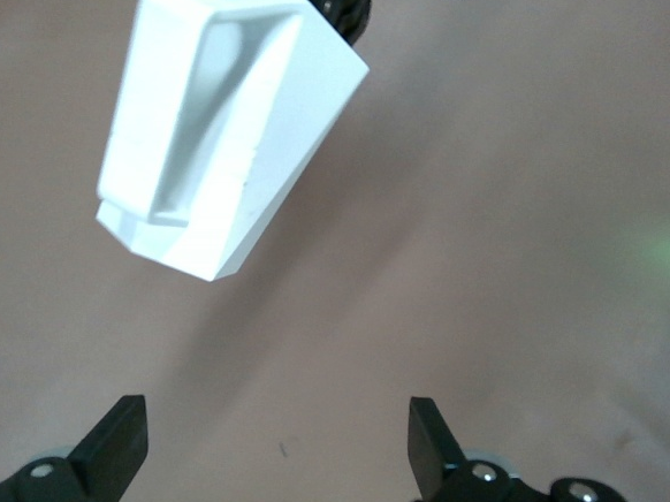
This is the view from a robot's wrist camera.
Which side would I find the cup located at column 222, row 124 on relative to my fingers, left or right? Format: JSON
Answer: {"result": "left"}
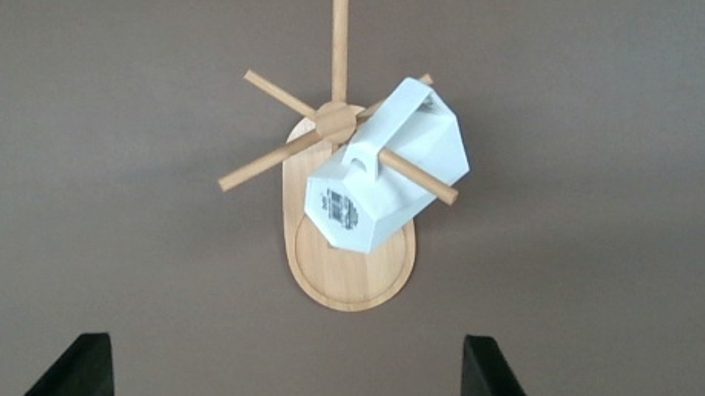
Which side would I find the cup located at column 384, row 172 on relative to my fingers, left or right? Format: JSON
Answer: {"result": "right"}
